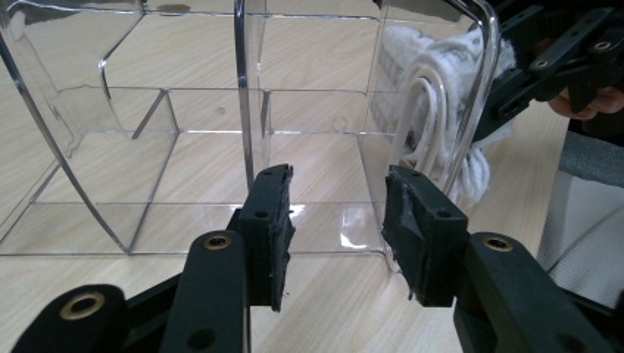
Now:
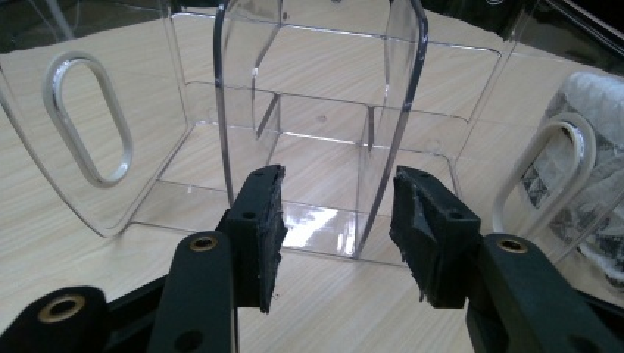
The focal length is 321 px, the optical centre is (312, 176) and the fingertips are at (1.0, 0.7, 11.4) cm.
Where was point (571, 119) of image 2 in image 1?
[427, 76]
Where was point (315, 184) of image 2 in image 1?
[216, 182]
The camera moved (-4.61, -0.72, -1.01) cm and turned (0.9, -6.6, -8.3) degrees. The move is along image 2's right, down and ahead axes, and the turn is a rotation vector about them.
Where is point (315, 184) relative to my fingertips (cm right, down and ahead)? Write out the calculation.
Same point in image 1: (216, 182)
Lens distortion: small
With the camera's turn undone = (216, 182) rotated by (-0.9, 6.6, 8.3) degrees = (255, 176)
Parallax in x = 255 - 315 = -60 px
Pixels from centre = 255 - 312 = -57 px
Depth = (focal length * move right - pixels from centre * move ahead) / parallax = (321 * (-4.61) - (-57) * (-1.01)) / (-60) = (-1479.81 - 57.57) / (-60) = -1537.38 / (-60) = 25.6 cm
Right of the camera = (x - centre x) * depth / focal length = (315 - 312) * 25.6 / 321 = 0.2 cm
Down from the camera = (y - centre y) * depth / focal length = (184 - 176) * 25.6 / 321 = 0.6 cm
Offset = (right, down, depth) - fingertips = (0.2, 0.6, 25.6) - (1.0, 0.7, 11.4) = (-0.8, -0.1, 14.2) cm
If I closed now, would that point be between the fingertips? no
